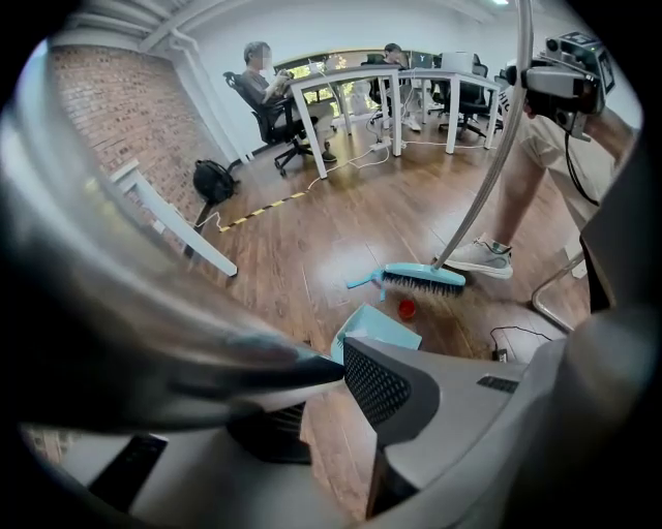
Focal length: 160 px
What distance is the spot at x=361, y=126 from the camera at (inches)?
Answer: 85.1 in
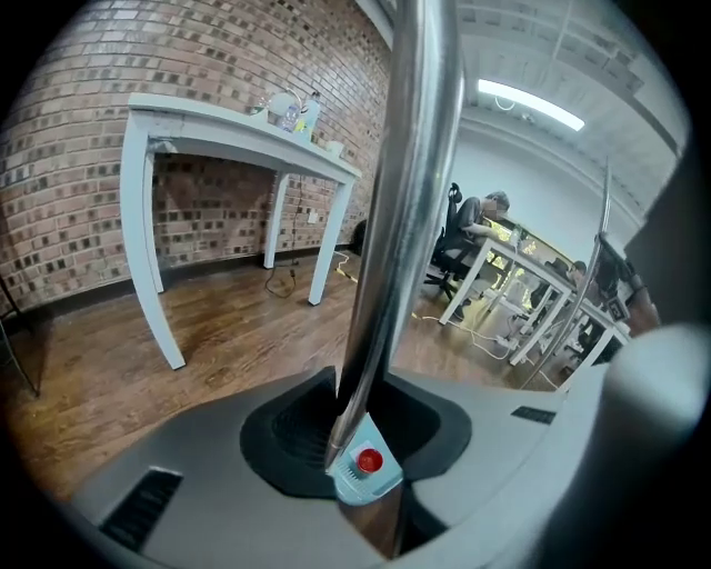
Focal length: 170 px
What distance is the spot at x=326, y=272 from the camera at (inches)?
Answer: 36.0 in
